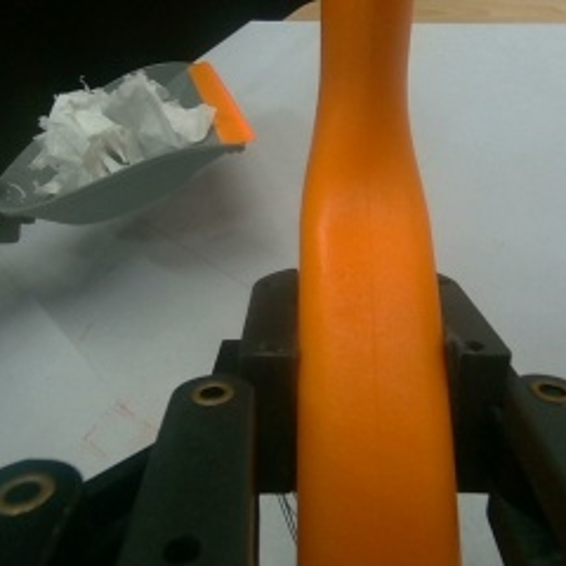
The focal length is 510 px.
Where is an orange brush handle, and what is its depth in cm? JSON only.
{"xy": [373, 444], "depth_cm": 7.1}
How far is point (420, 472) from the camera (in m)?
0.070
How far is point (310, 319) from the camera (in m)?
0.082
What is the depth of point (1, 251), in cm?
42.7
